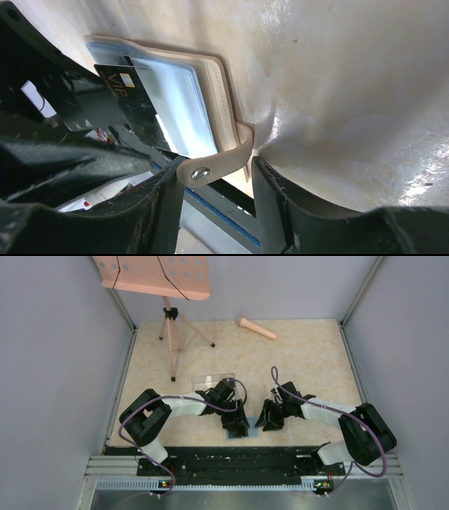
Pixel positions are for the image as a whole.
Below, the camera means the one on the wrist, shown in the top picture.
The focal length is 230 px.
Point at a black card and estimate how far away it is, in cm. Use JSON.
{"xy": [132, 106], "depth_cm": 18.2}
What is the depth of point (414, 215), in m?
0.033
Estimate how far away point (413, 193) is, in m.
0.088
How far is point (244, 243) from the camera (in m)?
0.302
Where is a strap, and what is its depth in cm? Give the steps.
Position in the image: (214, 166)
Opposite edges: (184, 186), (252, 136)
Apparent size = √((252 − 184)² + (186 − 136)²) = 84 px
Actual size ≈ 4.6 cm
Distance = focal length × actual size ÷ apparent size = 230 × 4.6 ÷ 84 = 12.6 cm
